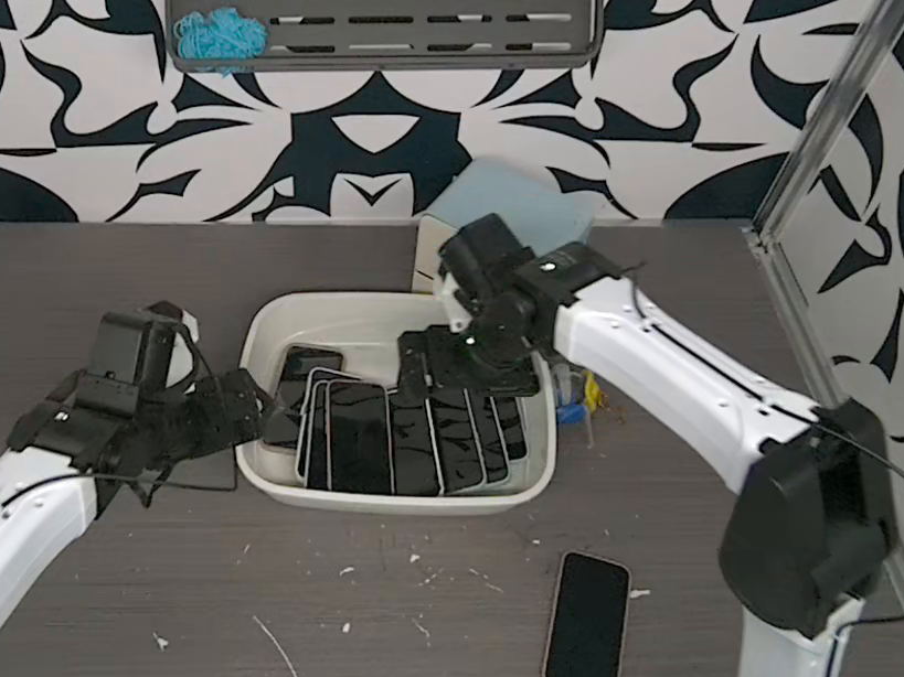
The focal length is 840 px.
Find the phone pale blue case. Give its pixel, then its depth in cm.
(466, 457), 95.2 cm
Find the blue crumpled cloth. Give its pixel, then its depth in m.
(223, 40), 0.922 m
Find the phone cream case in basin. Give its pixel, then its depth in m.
(355, 464), 0.934 m
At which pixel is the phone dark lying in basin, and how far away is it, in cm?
(283, 408), 100.9 cm
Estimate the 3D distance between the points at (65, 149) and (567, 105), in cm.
69.1
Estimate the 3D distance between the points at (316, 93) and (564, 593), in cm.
67.9
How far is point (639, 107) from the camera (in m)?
1.124
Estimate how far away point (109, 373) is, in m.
0.640
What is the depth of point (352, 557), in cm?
91.5
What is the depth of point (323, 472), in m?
0.924
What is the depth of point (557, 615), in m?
0.863
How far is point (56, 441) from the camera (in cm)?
58.3
